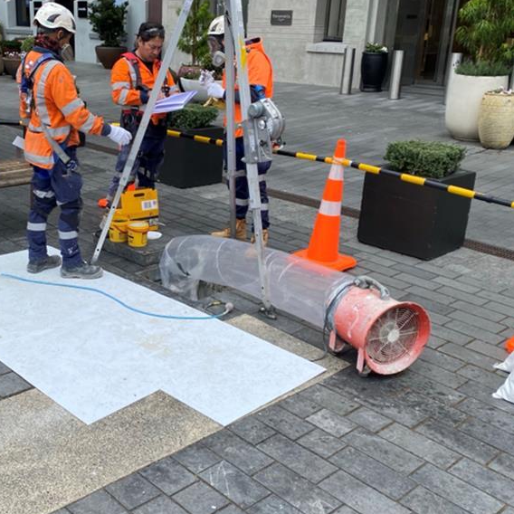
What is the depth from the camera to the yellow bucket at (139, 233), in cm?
601.2
